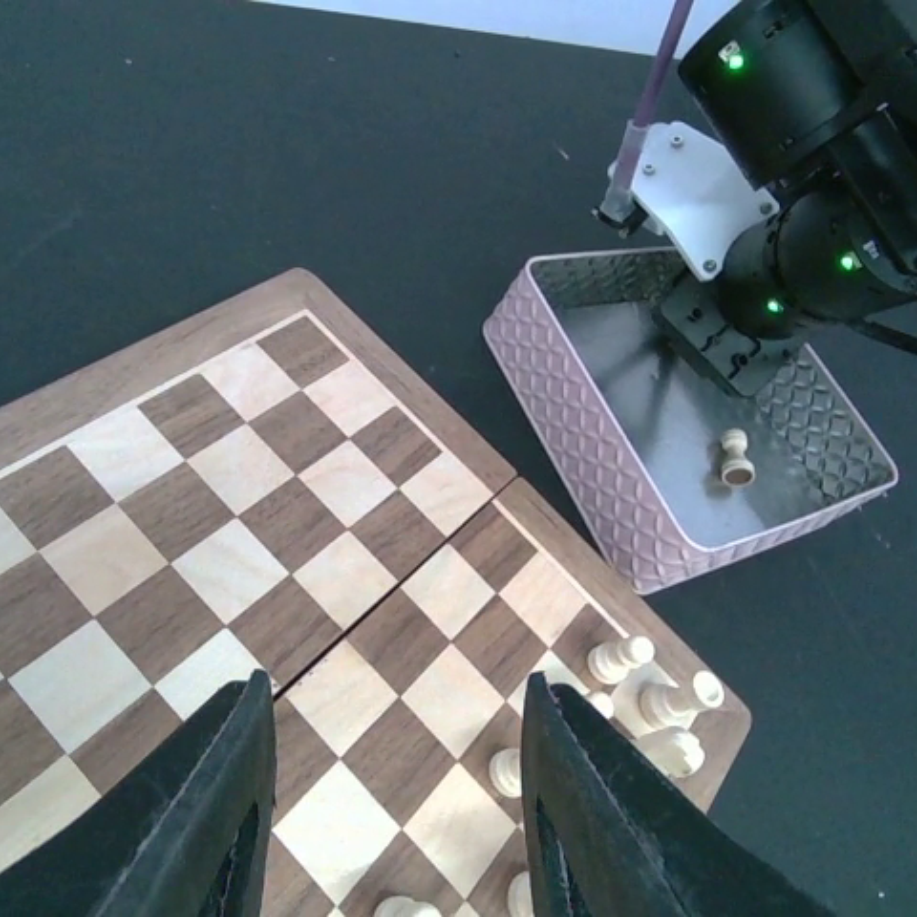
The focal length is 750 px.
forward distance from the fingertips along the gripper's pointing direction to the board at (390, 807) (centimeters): 10.0
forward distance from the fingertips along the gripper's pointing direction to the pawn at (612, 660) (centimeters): 15.6
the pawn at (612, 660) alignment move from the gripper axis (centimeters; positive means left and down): (-8.0, 12.1)
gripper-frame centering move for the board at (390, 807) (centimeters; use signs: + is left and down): (0.4, 13.6)
